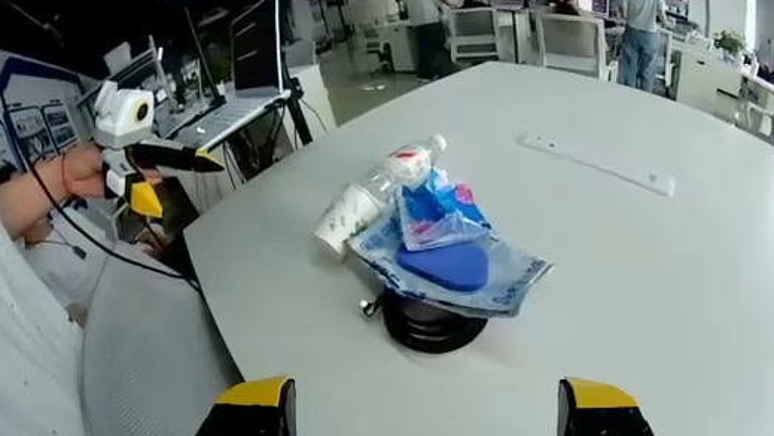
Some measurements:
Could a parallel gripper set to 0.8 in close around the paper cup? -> No.
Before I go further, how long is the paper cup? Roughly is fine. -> around 3 in
